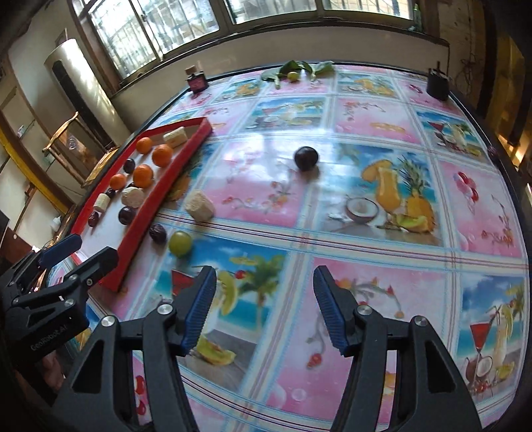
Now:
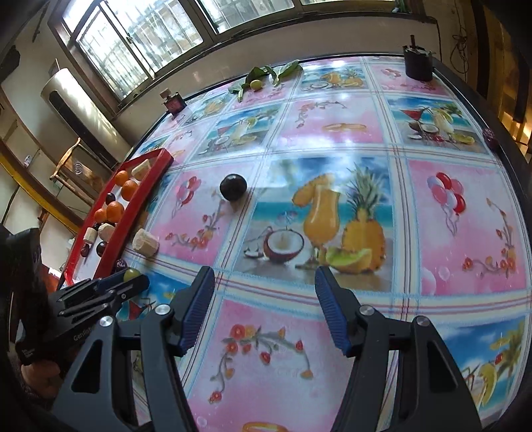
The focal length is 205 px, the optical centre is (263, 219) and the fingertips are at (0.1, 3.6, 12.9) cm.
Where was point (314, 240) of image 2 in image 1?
[386, 207]
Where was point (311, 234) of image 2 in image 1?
[382, 203]
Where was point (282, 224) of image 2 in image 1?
[357, 193]
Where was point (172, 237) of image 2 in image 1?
[232, 201]
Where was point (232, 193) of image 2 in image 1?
[308, 163]
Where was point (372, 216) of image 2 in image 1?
[422, 194]
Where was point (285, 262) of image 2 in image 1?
[367, 223]
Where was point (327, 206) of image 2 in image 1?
[390, 184]
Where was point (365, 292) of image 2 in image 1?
[428, 246]
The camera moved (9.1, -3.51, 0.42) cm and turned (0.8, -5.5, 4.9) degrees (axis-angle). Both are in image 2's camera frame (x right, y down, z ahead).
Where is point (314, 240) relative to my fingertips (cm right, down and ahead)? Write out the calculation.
Match in image 1: (386, 207)
Lens distortion: too large to triangulate
Depth: about 15.2 cm
Right of the camera = (x - centre x) * depth / focal length = (314 - 263) * 15.2 / 205 = 3.8 cm
Down from the camera = (y - centre y) * depth / focal length = (240 - 219) * 15.2 / 205 = 1.6 cm
From the fingertips = (right, down, depth) - fingertips = (3.8, 1.6, 15.2) - (0.1, 3.6, 12.9) = (3.7, -2.0, 2.3) cm
Between the fingers? no
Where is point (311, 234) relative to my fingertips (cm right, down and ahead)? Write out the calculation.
Match in image 1: (382, 203)
Lens distortion: too large to triangulate
Depth: about 15.6 cm
Right of the camera = (x - centre x) * depth / focal length = (311 - 263) * 15.6 / 205 = 3.7 cm
Down from the camera = (y - centre y) * depth / focal length = (234 - 219) * 15.6 / 205 = 1.1 cm
From the fingertips = (right, down, depth) - fingertips = (3.7, 1.1, 15.6) - (0.1, 3.6, 12.9) = (3.6, -2.5, 2.7) cm
Between the fingers? no
